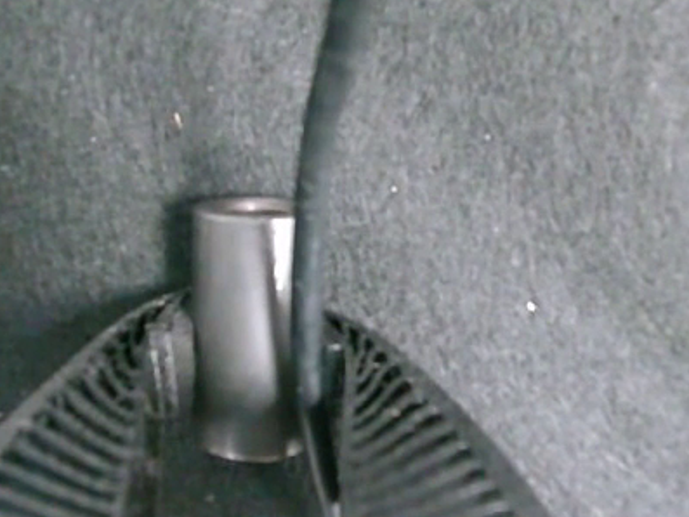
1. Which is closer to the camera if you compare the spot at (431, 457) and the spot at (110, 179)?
the spot at (431, 457)
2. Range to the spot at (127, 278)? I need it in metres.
about 0.117 metres
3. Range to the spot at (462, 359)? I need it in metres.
about 0.114 metres
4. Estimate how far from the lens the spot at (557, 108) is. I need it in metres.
about 0.107 metres
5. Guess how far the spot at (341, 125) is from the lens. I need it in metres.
about 0.110 metres
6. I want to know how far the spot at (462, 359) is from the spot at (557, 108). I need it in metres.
about 0.038 metres
